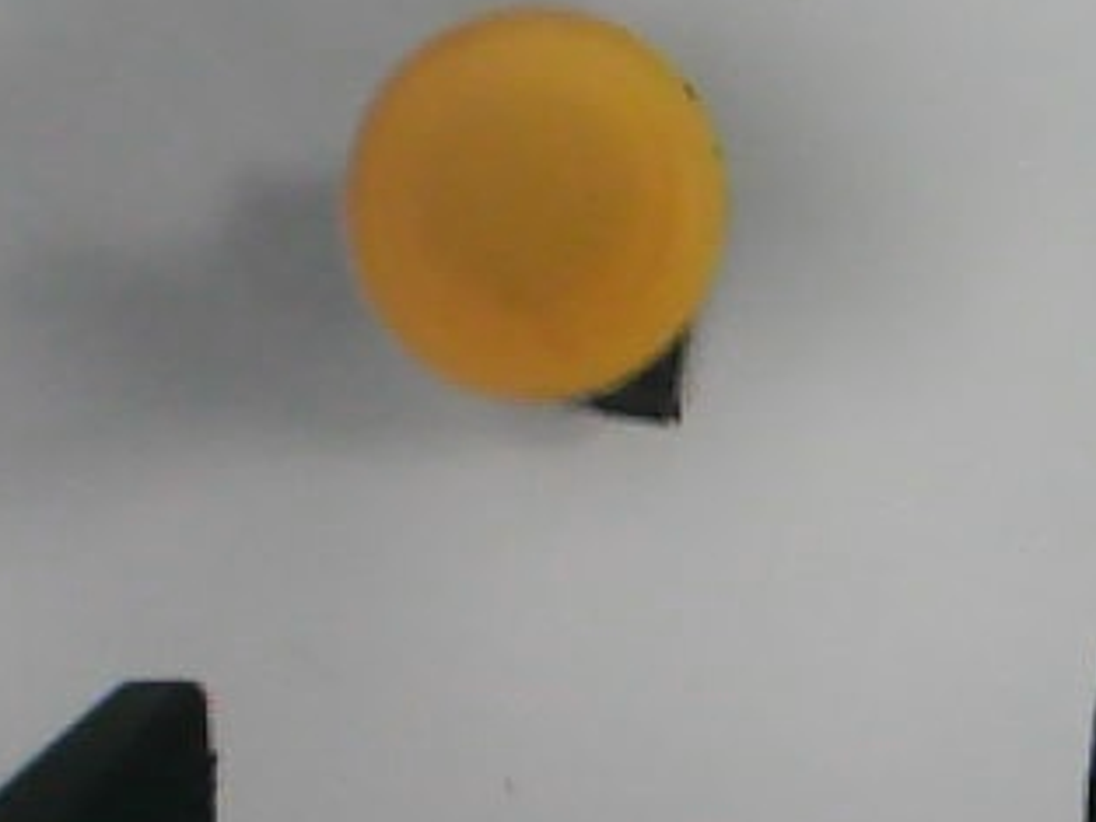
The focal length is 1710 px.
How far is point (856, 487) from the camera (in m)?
0.244
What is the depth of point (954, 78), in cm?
24.8
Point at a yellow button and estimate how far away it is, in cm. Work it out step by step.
Location: (537, 166)
Opposite edges: (535, 12), (535, 397)
Span in pixels = 397 - 12 = 385 px
Actual span ≈ 4.0 cm
Distance from the camera = focal length × actual span / span in pixels = 1710 × 4.0 / 385 = 17.8 cm
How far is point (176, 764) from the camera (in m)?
0.107
